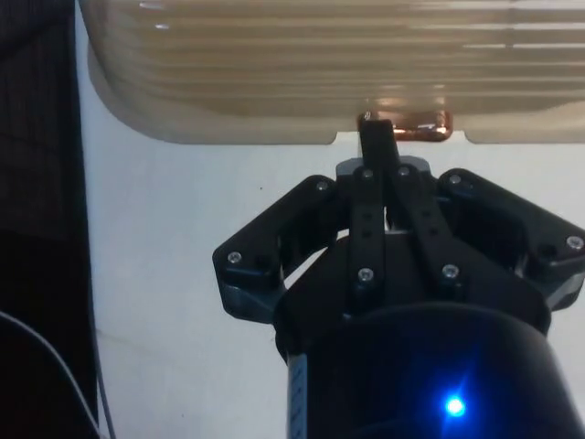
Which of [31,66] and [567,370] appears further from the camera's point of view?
[31,66]

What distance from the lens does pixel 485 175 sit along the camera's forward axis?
0.55m

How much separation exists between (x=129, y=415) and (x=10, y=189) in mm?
1008

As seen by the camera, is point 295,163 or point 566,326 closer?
point 295,163

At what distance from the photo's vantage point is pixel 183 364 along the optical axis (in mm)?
739

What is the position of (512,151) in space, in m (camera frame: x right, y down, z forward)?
(0.208, -0.074, 0.533)

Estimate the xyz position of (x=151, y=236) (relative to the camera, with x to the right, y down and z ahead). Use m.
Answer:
(-0.158, 0.008, 0.615)

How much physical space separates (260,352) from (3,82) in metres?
1.07

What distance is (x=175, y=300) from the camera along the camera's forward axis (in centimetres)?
67.1

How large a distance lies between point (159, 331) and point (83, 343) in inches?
35.78

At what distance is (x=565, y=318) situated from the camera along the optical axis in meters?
0.66

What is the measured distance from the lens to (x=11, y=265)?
1.56 meters

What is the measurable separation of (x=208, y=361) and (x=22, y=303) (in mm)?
981

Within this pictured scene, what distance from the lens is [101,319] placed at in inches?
27.46

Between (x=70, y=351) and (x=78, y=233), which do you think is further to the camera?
(x=78, y=233)

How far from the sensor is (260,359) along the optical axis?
726mm

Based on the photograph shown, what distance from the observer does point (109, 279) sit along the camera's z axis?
0.66m
